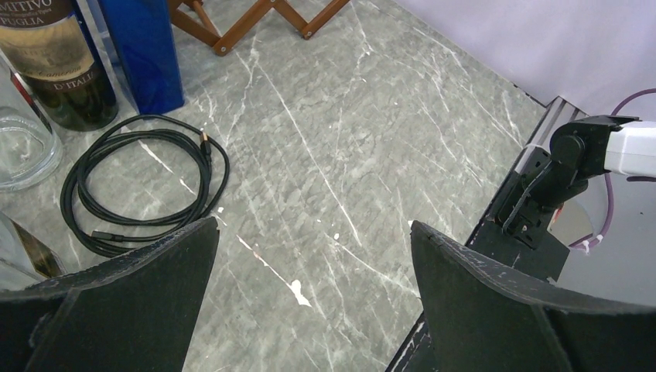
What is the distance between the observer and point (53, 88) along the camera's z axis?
0.34 m

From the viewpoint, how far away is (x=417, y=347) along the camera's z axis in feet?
1.21

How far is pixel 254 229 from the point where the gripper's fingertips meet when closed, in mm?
257

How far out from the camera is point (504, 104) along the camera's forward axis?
62.8 centimetres

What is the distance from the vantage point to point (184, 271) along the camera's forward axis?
11.4cm

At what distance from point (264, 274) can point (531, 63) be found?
2.194 feet

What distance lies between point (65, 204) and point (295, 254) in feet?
0.82

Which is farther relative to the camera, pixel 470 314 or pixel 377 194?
pixel 377 194

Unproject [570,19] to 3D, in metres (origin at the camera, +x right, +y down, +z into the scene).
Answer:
(0.433, -0.299, 0.587)

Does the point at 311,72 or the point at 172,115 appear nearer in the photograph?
the point at 172,115

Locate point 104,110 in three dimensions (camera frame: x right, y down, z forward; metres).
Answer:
(-0.267, -0.093, 0.396)

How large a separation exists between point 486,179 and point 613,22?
1.162ft

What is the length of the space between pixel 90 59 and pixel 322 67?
12.98 inches

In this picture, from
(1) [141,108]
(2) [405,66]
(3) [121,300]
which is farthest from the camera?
(2) [405,66]

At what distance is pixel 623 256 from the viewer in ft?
1.65

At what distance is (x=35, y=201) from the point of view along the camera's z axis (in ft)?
1.15

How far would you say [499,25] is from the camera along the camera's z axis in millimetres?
664

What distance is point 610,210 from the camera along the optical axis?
542 millimetres

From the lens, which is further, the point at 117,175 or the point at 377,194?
the point at 377,194

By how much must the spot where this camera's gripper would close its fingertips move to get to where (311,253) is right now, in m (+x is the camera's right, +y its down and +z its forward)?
(-0.012, 0.059, 0.244)

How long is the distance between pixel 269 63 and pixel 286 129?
135mm

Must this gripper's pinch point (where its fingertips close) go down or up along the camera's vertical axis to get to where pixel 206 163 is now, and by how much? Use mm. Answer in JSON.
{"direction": "up", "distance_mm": 47}

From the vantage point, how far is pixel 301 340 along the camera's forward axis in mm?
344

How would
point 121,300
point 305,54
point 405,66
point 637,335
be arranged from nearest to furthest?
point 637,335 < point 121,300 < point 305,54 < point 405,66

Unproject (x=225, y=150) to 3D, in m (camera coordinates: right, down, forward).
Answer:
(-0.133, -0.049, 0.435)

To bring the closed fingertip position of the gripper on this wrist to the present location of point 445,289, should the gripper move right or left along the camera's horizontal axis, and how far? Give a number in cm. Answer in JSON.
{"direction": "right", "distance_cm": 4.4}

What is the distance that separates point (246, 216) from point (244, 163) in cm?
7.6
